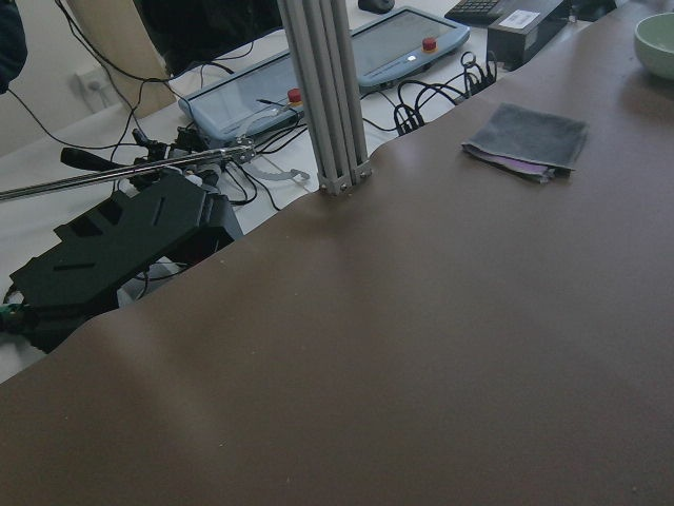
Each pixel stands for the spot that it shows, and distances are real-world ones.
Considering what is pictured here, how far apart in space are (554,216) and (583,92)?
0.948 ft

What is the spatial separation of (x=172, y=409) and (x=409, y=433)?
0.180m

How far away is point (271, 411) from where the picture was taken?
36.7 centimetres

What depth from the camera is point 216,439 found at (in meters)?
0.367

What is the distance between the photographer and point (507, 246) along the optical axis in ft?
1.262

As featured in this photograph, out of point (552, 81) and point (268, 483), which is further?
point (552, 81)

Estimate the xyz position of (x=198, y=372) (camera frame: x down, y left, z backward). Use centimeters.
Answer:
(9.1, 10.8, -38.2)

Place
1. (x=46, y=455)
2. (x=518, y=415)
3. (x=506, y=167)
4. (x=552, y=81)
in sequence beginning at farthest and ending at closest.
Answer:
(x=552, y=81) → (x=506, y=167) → (x=46, y=455) → (x=518, y=415)

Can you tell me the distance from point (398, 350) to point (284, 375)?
8.8cm

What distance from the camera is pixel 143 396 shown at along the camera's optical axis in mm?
382

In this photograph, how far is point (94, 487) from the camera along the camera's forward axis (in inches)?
14.48

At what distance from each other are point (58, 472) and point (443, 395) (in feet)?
0.980

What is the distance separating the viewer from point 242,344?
38.4 centimetres

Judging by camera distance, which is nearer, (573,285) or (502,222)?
(573,285)

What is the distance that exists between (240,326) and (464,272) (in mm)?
181

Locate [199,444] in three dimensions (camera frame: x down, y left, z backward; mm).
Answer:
(141, 103, -367)

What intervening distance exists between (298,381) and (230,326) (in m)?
0.070

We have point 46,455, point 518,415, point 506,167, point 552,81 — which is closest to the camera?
point 518,415

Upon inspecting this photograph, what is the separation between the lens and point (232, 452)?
1.191 ft

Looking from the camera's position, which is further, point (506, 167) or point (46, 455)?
point (506, 167)

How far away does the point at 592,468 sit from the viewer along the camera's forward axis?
332 mm

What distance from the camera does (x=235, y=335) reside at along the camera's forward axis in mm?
386

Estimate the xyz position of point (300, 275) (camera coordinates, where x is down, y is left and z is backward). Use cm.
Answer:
(1.6, 3.0, -39.6)
